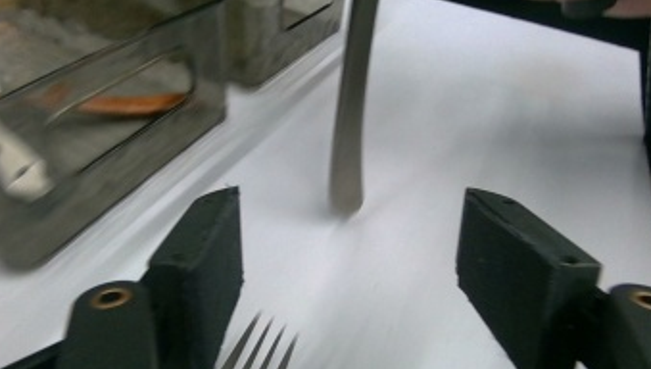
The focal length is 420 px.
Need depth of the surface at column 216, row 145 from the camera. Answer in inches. 9.8 inches
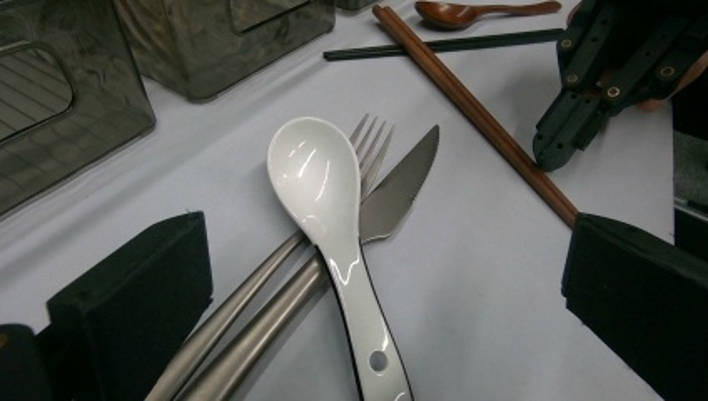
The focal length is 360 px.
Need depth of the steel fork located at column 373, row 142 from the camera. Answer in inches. 8.3 inches
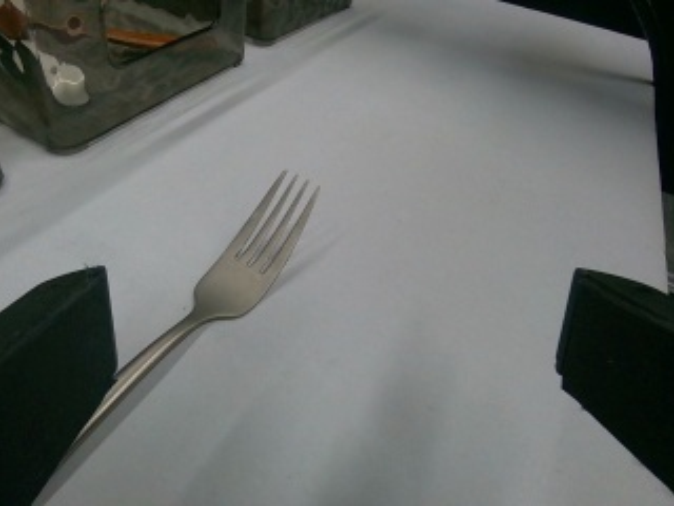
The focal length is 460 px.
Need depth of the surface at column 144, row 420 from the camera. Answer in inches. 5.0 inches
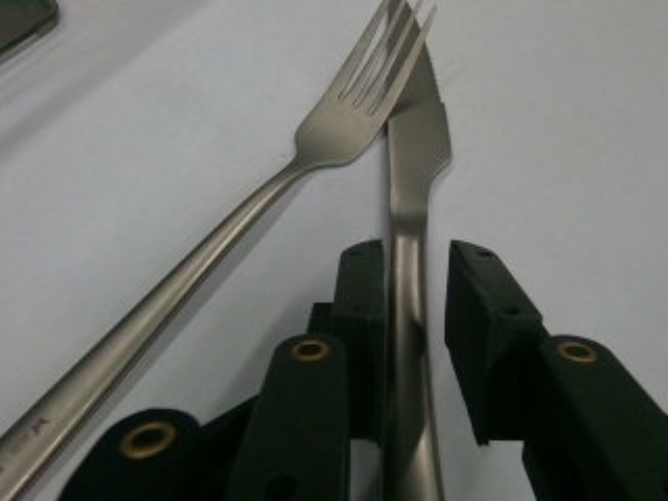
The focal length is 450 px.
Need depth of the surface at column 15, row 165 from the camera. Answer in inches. 5.6 inches
